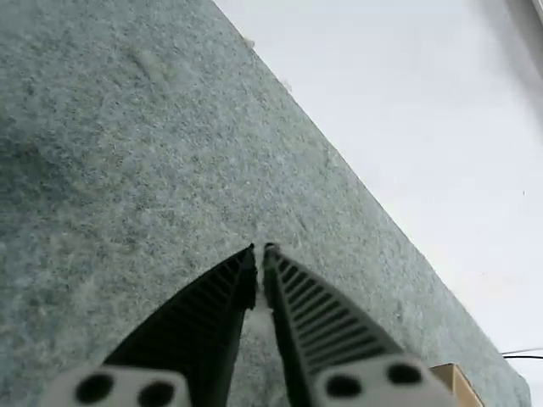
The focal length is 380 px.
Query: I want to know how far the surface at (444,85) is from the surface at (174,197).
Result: Roughly 31.7cm
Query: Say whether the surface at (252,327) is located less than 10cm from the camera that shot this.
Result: No
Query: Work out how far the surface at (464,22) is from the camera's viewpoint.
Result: Roughly 36.5cm
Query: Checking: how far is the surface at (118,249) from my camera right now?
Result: Roughly 19.2cm
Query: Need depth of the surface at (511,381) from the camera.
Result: Roughly 63.1cm
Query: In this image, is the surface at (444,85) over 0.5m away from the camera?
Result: No
